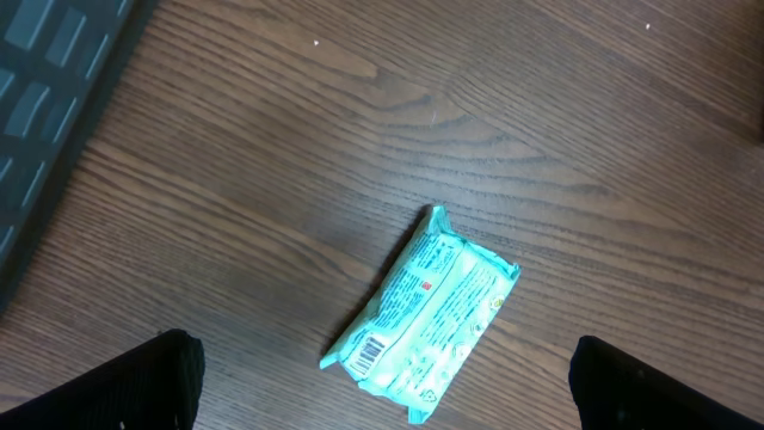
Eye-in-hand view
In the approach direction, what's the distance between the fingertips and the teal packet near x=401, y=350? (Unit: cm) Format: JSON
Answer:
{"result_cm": 11.3}
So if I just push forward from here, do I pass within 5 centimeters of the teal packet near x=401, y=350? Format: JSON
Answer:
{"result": false}
